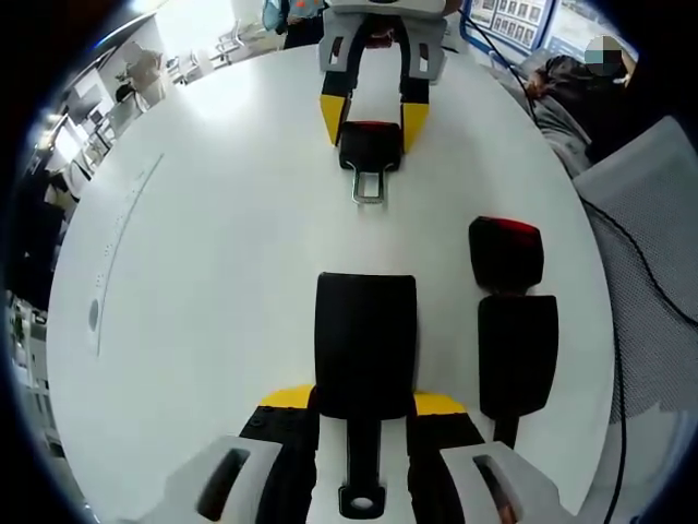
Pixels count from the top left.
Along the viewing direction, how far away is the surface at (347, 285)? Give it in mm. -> 110 mm.
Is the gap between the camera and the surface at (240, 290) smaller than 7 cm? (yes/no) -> No.
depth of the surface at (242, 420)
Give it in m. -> 0.114 m.
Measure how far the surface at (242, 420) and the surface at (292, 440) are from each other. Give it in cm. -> 8.3 cm.
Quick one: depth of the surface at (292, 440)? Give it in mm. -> 61 mm.
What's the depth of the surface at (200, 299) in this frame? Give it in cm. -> 14.0 cm.
